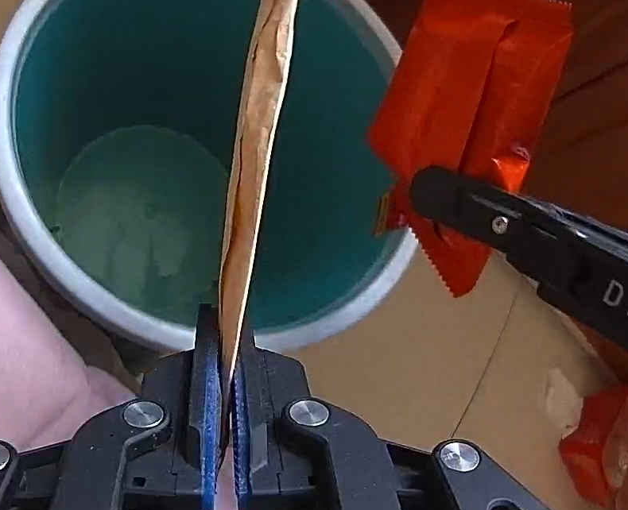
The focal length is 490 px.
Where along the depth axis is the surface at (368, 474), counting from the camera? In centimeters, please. Approx. 6.9 centimetres.
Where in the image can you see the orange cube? Not in view.
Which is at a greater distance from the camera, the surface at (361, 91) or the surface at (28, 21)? The surface at (361, 91).
